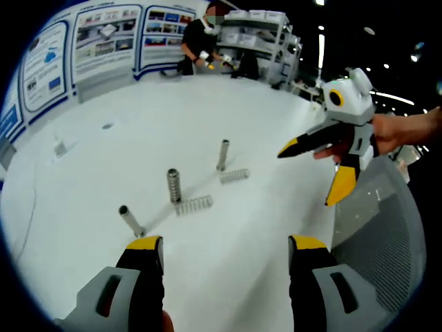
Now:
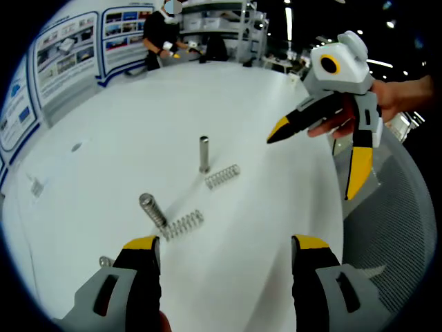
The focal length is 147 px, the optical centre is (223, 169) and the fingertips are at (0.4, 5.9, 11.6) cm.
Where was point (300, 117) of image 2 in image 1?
[308, 140]
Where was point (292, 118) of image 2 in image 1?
[301, 140]
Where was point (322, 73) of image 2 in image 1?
[330, 105]
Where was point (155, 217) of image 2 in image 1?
[174, 190]
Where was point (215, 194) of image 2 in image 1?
[225, 189]
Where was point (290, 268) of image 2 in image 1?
[286, 268]
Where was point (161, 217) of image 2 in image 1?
[178, 193]
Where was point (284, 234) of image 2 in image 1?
[280, 236]
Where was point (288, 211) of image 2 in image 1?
[285, 216]
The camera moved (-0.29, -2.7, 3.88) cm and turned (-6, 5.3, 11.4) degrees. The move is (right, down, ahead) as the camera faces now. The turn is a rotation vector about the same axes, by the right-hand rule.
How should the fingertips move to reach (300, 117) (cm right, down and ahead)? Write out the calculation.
Match in image 1: (308, 140)
Lens distortion: too large to triangulate
Depth by eye ≈ 17.7 cm
Right of the camera ≈ 10.9 cm
Down from the camera ≈ -7.2 cm
From the fingertips = (right, down, depth) - fingertips = (10.9, -7.2, 17.7) - (0.4, 5.9, 11.6) = (10.5, -13.1, 6.1) cm
Is that point where the fingertips would close? no
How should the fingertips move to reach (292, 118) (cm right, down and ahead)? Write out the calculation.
Match in image 1: (301, 140)
Lens distortion: large, but it mostly cancels out here
Without the rotation = (301, 140) rotated by (6, -5.3, -11.4) degrees = (278, 112)
Shift in x = 278 - 292 = -14 px
Pixels from centre = 278 - 223 = 55 px
Depth = (focal length · move right - pixels from centre · move ahead) / shift = (147 · (-0.29) - 55 · 3.88) / (-14) = (-42.63 - 213.4) / (-14) = -256.03 / (-14) = 18.3 cm
Right of the camera ≈ 9.8 cm
Down from the camera ≈ -7.2 cm
From the fingertips = (right, down, depth) - fingertips = (9.8, -7.2, 18.3) - (0.4, 5.9, 11.6) = (9.4, -13.1, 6.7) cm
Is that point where the fingertips would close? no
